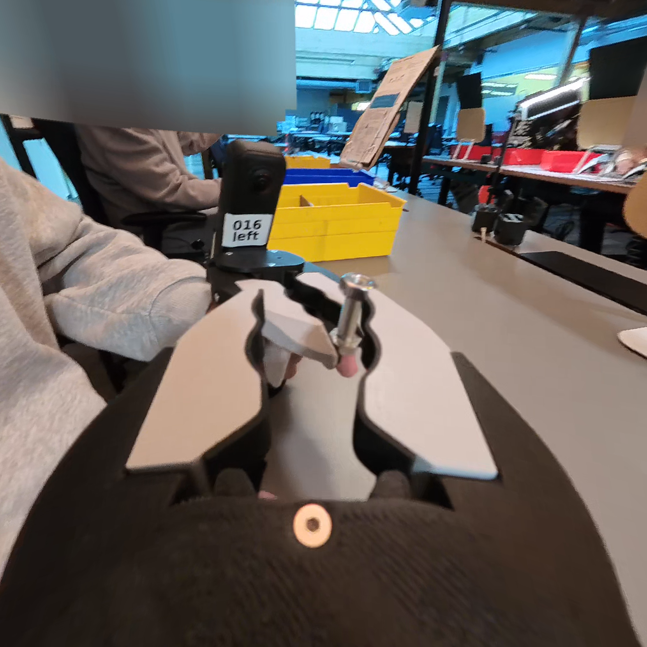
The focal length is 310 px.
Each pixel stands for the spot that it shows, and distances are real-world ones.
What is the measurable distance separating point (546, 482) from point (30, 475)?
10.26 inches

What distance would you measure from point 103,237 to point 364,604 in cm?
40.7

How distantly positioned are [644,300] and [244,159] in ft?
1.94

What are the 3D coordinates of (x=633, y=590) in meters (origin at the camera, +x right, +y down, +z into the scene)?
(0.166, 0.142, 0.182)

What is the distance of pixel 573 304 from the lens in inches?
18.13

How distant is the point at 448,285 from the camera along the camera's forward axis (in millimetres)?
502

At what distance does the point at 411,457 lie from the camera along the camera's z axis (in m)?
0.07

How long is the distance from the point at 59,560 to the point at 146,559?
1.6 centimetres

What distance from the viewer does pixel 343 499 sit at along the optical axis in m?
0.22

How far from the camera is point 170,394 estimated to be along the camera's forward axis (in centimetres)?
7.8

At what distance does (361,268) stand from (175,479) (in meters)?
0.52

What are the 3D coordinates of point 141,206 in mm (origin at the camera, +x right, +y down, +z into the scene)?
(-584, -378, 966)

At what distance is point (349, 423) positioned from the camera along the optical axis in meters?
0.27

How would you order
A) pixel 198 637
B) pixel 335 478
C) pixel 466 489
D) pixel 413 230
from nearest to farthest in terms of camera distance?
pixel 198 637 < pixel 466 489 < pixel 335 478 < pixel 413 230

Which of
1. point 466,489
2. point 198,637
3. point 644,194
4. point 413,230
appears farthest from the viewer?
point 413,230

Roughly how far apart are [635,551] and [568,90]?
240.1 cm

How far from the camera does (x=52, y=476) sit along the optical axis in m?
0.06

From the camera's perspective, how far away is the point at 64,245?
31.8cm

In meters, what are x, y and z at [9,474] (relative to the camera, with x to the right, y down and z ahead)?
(-0.184, 0.087, 0.182)

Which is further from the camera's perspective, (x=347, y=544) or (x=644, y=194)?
(x=644, y=194)

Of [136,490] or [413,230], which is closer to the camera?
[136,490]

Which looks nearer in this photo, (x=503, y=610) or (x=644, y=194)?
(x=503, y=610)

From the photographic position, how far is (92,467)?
6.2 centimetres
